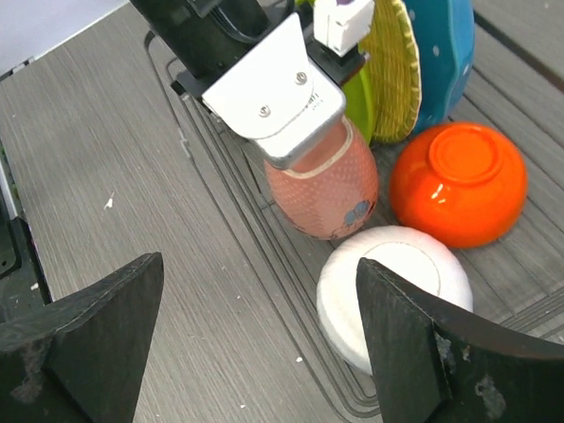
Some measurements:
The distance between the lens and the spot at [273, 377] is 350 millimeters.
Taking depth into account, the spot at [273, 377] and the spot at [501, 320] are 194 millimeters apart.
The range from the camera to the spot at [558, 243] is 355 millimeters.
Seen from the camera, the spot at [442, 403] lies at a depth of 79 millimeters.
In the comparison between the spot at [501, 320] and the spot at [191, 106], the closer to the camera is the spot at [501, 320].
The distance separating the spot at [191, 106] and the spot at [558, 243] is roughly 411 millimeters.
